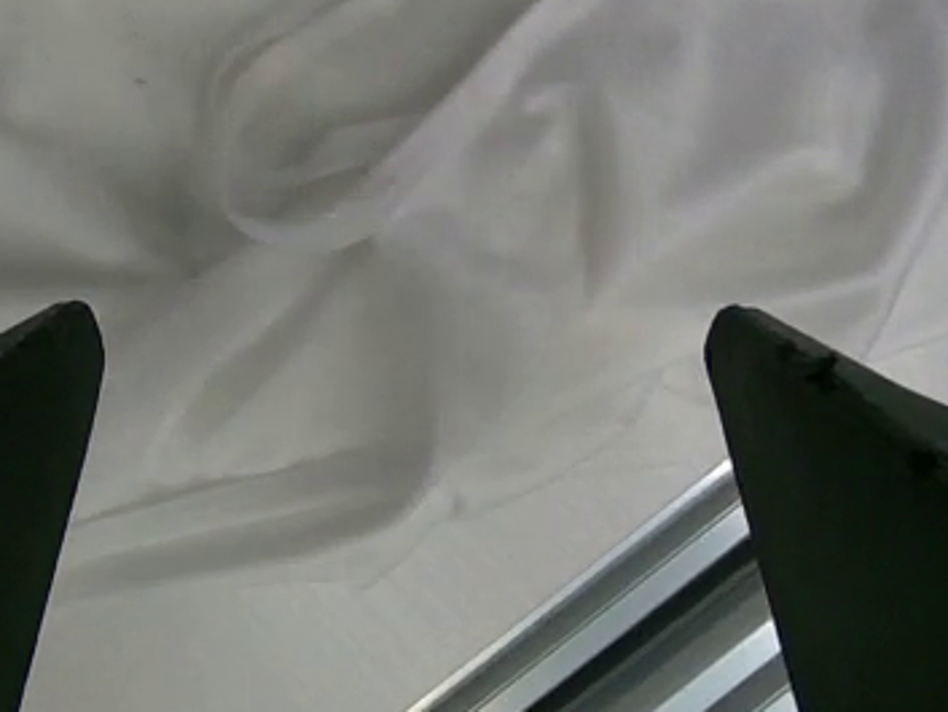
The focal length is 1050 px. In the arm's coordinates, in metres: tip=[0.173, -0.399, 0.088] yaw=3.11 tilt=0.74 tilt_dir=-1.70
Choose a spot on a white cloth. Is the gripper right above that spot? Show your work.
White cloth: at (718, 170)
Spot straight below the gripper: (391, 278)
Offset right in the image ≈ 0.060 m
Offset up in the image ≈ 0.021 m
Image right, in the arm's axes = (cos(yaw), sin(yaw)) = (cos(3.11), sin(3.11)) = (-1.000, 0.032)
Image up, in the arm's axes = (-sin(yaw), cos(yaw)) = (-0.032, -1.000)
Move = offset right · image right + offset up · image up = 0.060 · (-1.000, 0.032) + 0.021 · (-0.032, -1.000) = (-0.061, -0.019) m
New position = tip + move = (0.173, -0.399) + (-0.061, -0.019) = (0.112, -0.418) m
Distance to move = √((-0.061)² + (-0.019)²) = 0.064 m
Lined up (within 0.02 m)? 0.064 ≥ 0.02, so no
